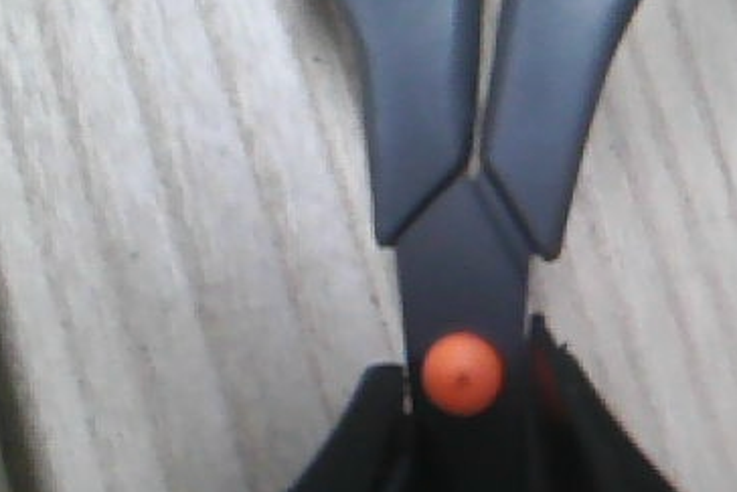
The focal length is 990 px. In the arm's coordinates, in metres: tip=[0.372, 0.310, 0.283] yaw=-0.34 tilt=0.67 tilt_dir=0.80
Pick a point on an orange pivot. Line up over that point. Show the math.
Orange pivot: at (464, 373)
Where the gripper would land: (483, 438)
Offset right in the picture ≈ -0.007 m
Offset up in the picture ≈ 0.007 m
Picture right, in the arm's axes = (cos(yaw), sin(yaw)) = (cos(-0.34), sin(-0.34)) = (0.943, -0.333)
Picture up, in the arm's axes = (-sin(yaw), cos(yaw)) = (0.333, 0.943)
Move = offset right × picture right + offset up × picture up = -0.007 × (0.943, -0.333) + 0.007 × (0.333, 0.943) = (-0.004, 0.009) m
Target = tip + move = (0.372, 0.310) + (-0.004, 0.009) = (0.368, 0.319) m
Length of the move = √((-0.004)² + 0.009²) = 0.010 m
Already lined up (within 0.02 m)? 0.010 < 0.02, so yes
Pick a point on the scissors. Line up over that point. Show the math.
Scissors: at (428, 37)
Where the gripper would land: (483, 438)
Offset right in the picture ≈ -0.013 m
Offset up in the picture ≈ 0.040 m
Picture right, in the arm's axes = (cos(yaw), sin(yaw)) = (cos(-0.34), sin(-0.34)) = (0.943, -0.333)
Picture up, in the arm's axes = (-sin(yaw), cos(yaw)) = (0.333, 0.943)
Move = offset right × picture right + offset up × picture up = -0.013 × (0.943, -0.333) + 0.040 × (0.333, 0.943) = (0.001, 0.042) m
Target = tip + move = (0.372, 0.310) + (0.001, 0.042) = (0.373, 0.352) m
Length of the move = √(0.001² + 0.042²) = 0.042 m
Already lined up (within 0.02 m)? 0.042 ≥ 0.02, so no
